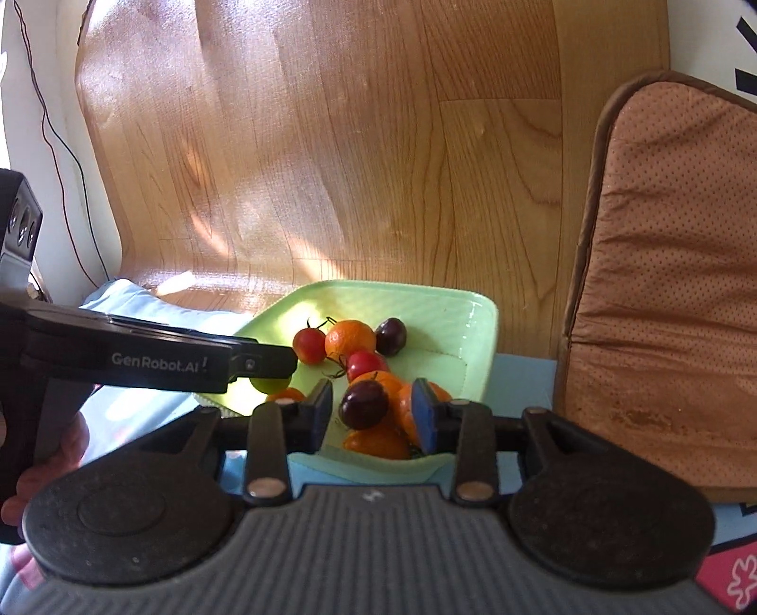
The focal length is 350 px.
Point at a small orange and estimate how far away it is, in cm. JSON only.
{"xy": [348, 336], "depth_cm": 26.1}
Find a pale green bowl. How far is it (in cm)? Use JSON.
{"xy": [450, 349], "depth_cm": 27.7}
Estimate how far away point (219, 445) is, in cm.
7.7
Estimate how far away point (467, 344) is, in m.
0.263
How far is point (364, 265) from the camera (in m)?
0.345
